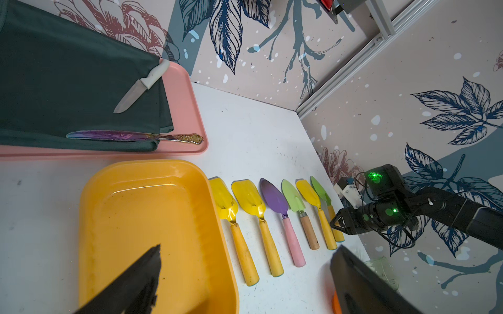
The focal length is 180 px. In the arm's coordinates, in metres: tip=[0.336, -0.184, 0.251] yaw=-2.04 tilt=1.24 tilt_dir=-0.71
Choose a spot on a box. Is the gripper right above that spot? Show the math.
Box: pixel (84, 217)
Spot straight below the gripper: (151, 288)
Gap right in the image ≈ -0.098 m
Gap up in the image ≈ 0.050 m
Image right, in the arm's axes = (cos(yaw), sin(yaw)) = (cos(-2.04), sin(-2.04)) = (-0.452, -0.892)
Image up, in the arm's axes = (-sin(yaw), cos(yaw)) = (0.892, -0.452)
Move = gap right × image right + gap up × image up = -0.098 × (-0.452, -0.892) + 0.050 × (0.892, -0.452) = (0.089, 0.065) m
Goal = tip + move = (0.336, -0.184) + (0.089, 0.065) = (0.425, -0.119) m
Distance to move = √(0.089² + 0.065²) = 0.110 m
Lined up (within 0.02 m)? 0.110 ≥ 0.02, so no
